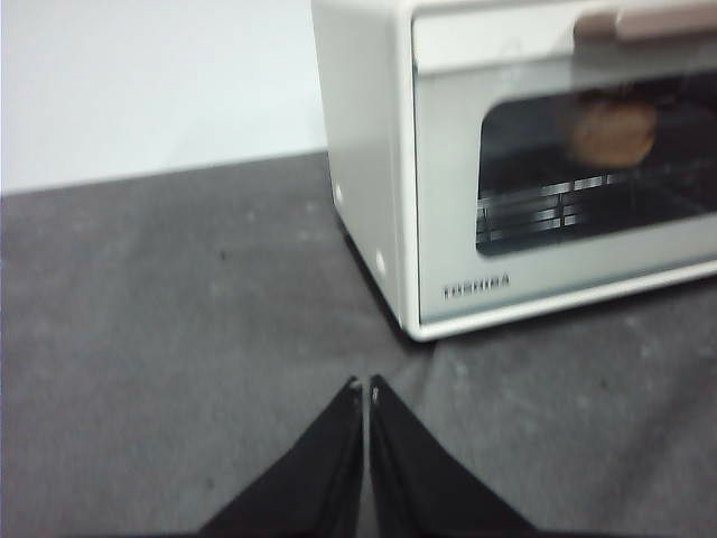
Is the handle at (623, 25) within a radius of 80 mm around the gripper fingertips?
no
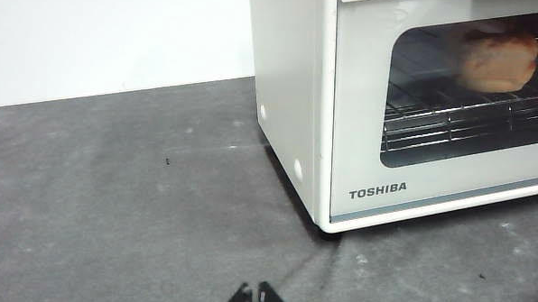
Is the bread at (508, 70) within a radius of 180 mm around the gripper fingertips?
no
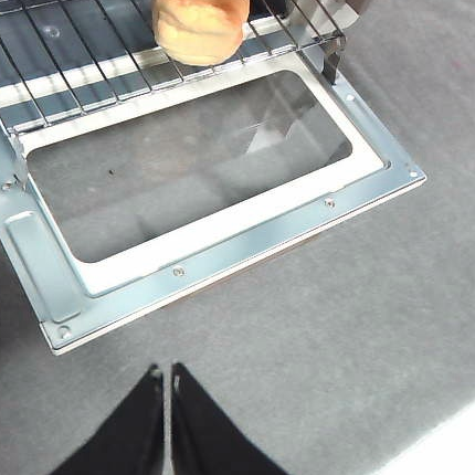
Is the bread at (198, 27) within a radius of 410 mm around the gripper fingertips?
yes
